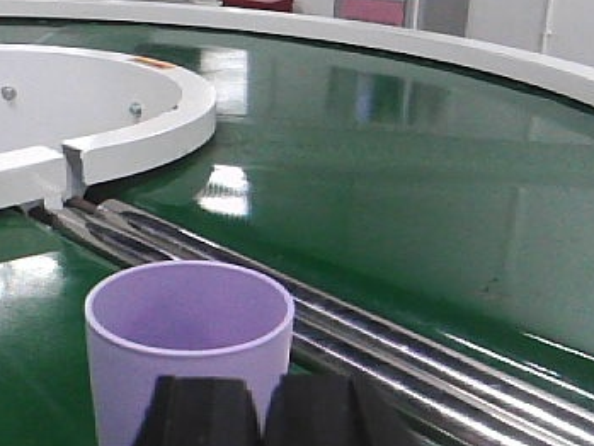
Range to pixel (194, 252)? The distance from the camera to pixel (194, 252) is 605 mm.
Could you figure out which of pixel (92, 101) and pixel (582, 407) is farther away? Looking at pixel (92, 101) and pixel (582, 407), the one further back is pixel (92, 101).
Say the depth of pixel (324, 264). From the lens, pixel (324, 264) is about 596 mm away.
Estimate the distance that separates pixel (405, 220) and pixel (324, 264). Measured point to point, pixel (405, 220) and pixel (324, 264) are 115 mm apart.
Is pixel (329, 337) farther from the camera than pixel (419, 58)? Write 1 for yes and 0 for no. 0
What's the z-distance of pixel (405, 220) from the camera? The distance between the camera and pixel (405, 220) comes out to 682 mm.
